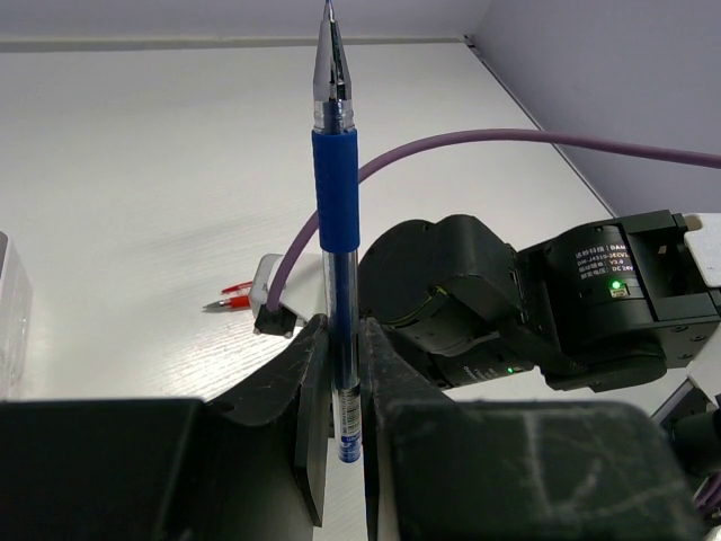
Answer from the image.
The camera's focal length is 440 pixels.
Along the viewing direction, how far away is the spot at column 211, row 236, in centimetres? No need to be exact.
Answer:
45 cm
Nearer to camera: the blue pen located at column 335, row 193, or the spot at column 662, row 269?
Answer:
The blue pen located at column 335, row 193
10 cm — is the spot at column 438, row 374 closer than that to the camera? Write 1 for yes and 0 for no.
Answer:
0
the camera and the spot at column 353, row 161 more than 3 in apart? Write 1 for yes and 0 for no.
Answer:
1
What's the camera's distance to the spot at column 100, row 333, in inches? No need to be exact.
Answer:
14 in
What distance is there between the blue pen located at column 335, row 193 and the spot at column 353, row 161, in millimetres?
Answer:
8 mm
